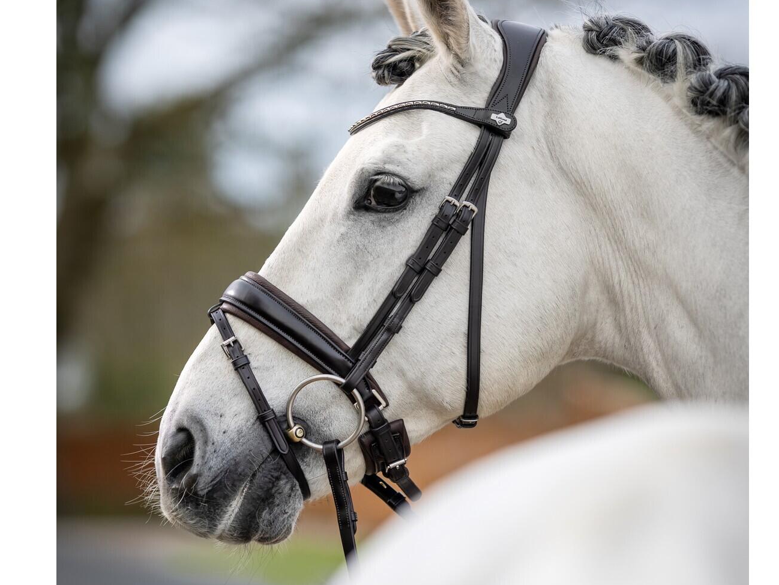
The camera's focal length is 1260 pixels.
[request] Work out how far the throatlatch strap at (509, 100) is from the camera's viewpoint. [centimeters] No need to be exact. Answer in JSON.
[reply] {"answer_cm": 128}
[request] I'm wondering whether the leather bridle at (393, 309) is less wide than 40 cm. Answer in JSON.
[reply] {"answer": true}
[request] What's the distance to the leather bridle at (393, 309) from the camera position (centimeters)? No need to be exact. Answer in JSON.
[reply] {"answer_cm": 125}
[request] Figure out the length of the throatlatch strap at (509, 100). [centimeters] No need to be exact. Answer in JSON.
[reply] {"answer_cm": 41}
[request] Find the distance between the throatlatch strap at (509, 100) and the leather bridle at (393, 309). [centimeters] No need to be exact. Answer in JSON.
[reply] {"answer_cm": 25}
